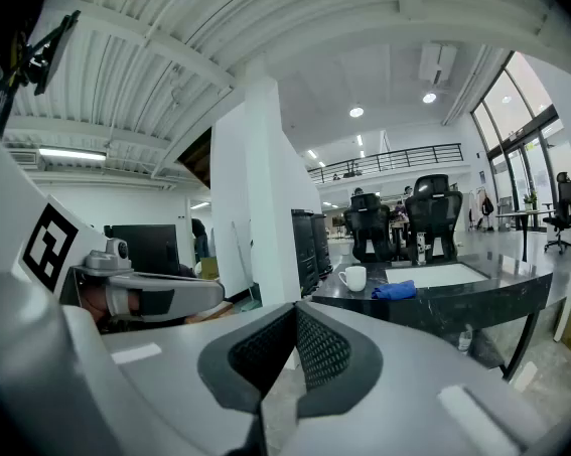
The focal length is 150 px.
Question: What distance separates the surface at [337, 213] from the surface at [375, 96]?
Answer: About 517 cm.

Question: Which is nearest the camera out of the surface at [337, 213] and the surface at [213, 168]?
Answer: The surface at [213, 168].

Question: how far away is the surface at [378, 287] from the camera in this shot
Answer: About 46 cm.

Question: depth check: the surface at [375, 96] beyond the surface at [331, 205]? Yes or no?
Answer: No.

